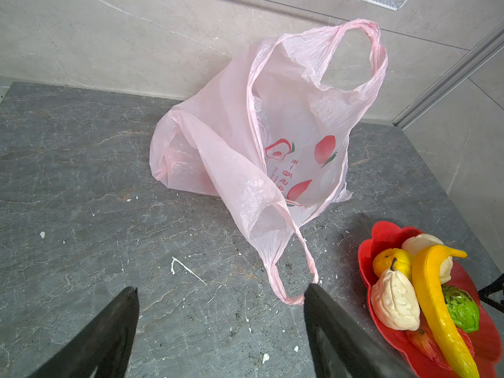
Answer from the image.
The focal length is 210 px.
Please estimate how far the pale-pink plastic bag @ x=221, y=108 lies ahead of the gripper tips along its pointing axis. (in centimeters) Looks like 34.0 cm.
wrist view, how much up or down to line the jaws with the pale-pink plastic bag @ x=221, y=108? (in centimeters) A correction of 2.3 cm up.
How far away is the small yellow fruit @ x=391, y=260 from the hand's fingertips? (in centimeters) I estimate 44.0 cm.
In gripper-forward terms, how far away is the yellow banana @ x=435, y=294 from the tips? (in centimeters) Approximately 14.9 cm.
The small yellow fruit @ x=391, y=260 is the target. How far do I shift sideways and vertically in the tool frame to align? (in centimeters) Move the gripper 31.6 cm right and 21.2 cm down.
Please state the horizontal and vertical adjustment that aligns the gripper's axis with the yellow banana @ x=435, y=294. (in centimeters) In gripper coordinates, pointing the fingers straight at the yellow banana @ x=435, y=294 calls for a shift of 32.8 cm right and 20.5 cm down.
